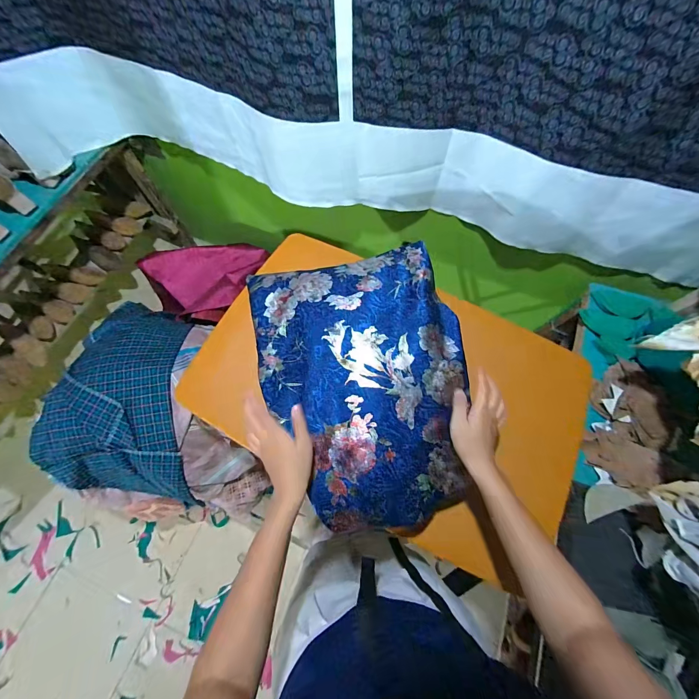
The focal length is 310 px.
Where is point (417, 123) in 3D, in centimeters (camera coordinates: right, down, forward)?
(14.5, -48.3, 66.2)

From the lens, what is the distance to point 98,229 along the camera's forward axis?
1.318 m

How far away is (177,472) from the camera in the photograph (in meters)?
0.760

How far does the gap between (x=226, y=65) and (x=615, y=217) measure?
94.0 centimetres

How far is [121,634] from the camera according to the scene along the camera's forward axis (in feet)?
3.600

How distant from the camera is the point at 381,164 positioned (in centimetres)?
78.2

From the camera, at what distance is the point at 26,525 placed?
3.993ft

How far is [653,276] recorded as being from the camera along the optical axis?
79.2 centimetres

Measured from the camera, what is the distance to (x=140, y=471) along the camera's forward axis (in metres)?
0.747

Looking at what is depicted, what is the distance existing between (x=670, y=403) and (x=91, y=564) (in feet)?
6.180

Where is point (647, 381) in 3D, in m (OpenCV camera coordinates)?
(0.676, 0.073, 0.704)

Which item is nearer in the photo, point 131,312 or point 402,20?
point 402,20

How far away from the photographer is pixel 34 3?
2.495 feet

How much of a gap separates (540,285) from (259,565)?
104.5 centimetres

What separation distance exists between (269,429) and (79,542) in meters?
1.378

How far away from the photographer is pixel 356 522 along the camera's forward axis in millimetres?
445

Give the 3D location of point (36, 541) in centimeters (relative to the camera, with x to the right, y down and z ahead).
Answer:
(-121.1, 74.2, 119.8)

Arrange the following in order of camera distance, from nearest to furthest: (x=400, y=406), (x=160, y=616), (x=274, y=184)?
(x=400, y=406)
(x=274, y=184)
(x=160, y=616)

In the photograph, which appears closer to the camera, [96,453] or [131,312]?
[96,453]

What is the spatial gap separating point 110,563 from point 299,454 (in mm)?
1305

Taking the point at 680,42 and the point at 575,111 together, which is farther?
the point at 575,111

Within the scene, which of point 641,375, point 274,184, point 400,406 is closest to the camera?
point 400,406

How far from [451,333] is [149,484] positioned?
80.4 cm
